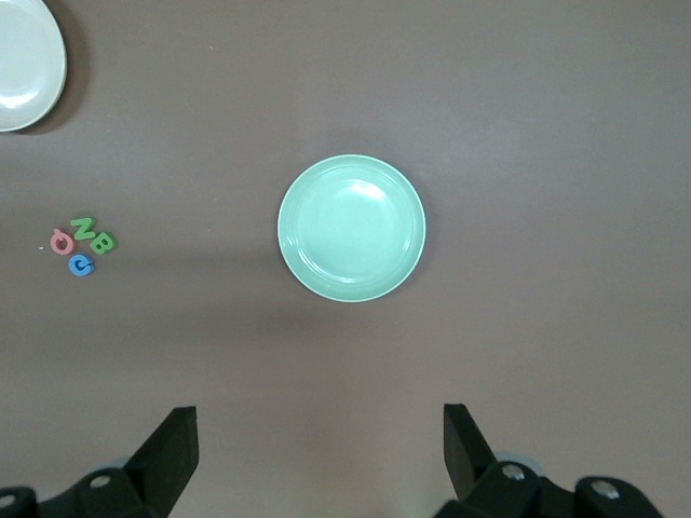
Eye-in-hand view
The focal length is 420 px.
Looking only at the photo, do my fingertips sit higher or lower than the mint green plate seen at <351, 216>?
lower
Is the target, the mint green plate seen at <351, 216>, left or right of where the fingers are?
right
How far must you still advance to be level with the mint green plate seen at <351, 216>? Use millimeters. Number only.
425
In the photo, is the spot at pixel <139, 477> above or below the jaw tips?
below
